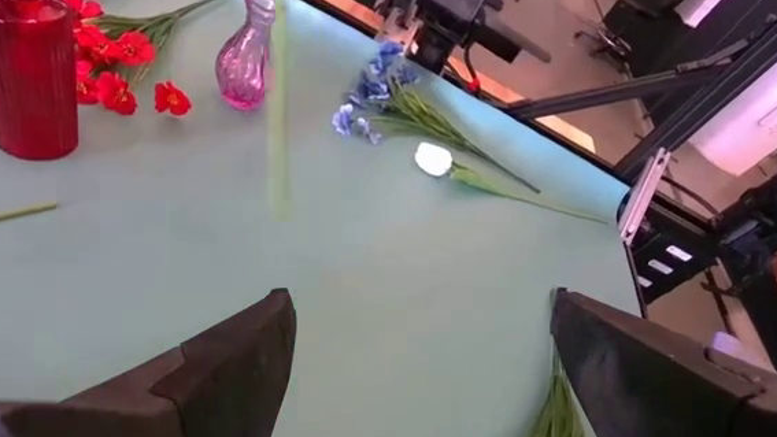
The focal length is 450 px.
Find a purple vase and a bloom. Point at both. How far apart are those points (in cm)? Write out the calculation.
Purple vase: pixel (243, 56), depth ≈ 42.5 cm
Bloom: pixel (133, 43), depth ≈ 40.2 cm
Gap across the image ≈ 9.3 cm
Depth gap = 42.5 − 40.2 = 2.3 cm
Distance = √(gap across the image² + depth gap²) = √(9.3² + 2.3²) = 9.6 cm
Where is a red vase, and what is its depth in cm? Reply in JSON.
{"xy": [18, 15], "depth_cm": 26.0}
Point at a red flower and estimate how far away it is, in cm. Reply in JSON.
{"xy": [115, 95], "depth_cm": 38.1}
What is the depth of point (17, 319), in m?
0.26
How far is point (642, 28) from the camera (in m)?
4.20
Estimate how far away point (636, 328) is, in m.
0.08
